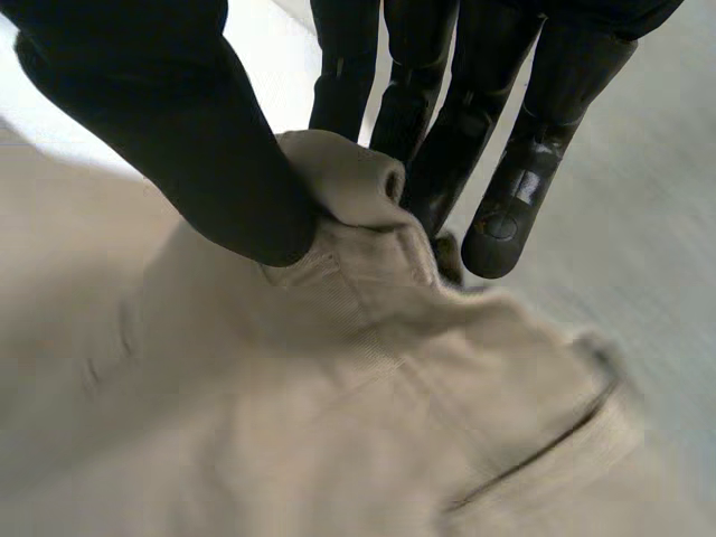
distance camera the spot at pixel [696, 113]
approx. 21.7 inches

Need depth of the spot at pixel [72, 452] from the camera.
approx. 9.2 inches

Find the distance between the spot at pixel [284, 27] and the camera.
approx. 31.5 inches

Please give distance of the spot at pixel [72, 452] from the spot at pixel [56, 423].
approx. 0.7 inches

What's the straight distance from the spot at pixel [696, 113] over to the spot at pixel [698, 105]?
approx. 0.4 inches

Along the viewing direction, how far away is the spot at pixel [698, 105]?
approx. 21.7 inches

